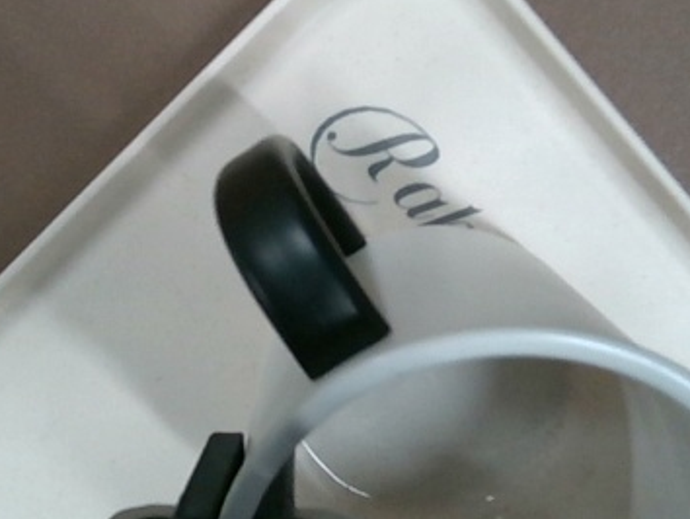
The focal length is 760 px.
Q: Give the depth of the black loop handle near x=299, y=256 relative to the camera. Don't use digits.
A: twelve centimetres
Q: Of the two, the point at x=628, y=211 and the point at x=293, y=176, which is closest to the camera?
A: the point at x=293, y=176
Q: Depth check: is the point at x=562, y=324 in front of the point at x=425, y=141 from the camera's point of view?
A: yes
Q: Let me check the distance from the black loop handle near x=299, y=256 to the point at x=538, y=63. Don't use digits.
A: nine centimetres
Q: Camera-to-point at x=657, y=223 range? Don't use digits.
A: nineteen centimetres
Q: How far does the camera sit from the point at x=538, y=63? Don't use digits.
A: eighteen centimetres
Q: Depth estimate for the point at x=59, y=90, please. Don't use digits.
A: eighteen centimetres
